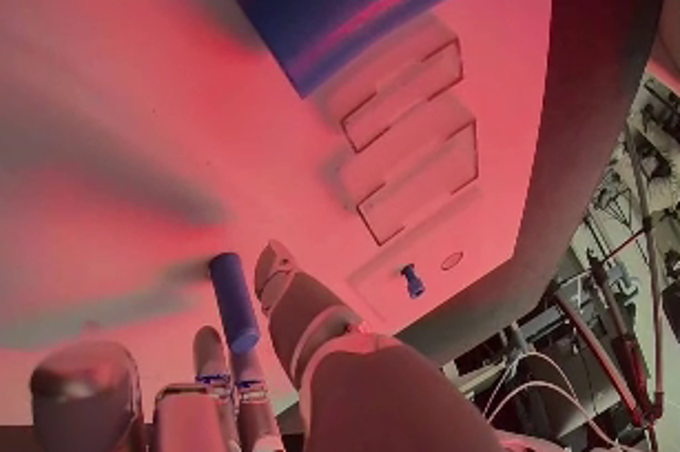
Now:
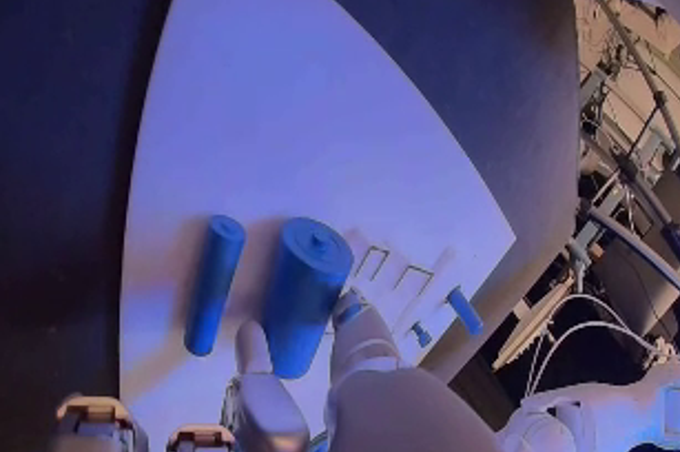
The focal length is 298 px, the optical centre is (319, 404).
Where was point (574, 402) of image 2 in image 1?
[528, 449]
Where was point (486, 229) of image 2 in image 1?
[509, 206]
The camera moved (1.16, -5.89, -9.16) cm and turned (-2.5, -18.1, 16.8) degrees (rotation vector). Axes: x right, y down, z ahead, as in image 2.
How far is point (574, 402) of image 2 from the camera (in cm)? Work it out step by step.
Same point in image 1: (528, 449)
Lens distortion: too large to triangulate
Depth by eye ≈ 33.4 cm
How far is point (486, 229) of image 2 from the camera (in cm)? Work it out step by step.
Same point in image 1: (509, 206)
Lens distortion: too large to triangulate
Depth by eye ≈ 23.1 cm
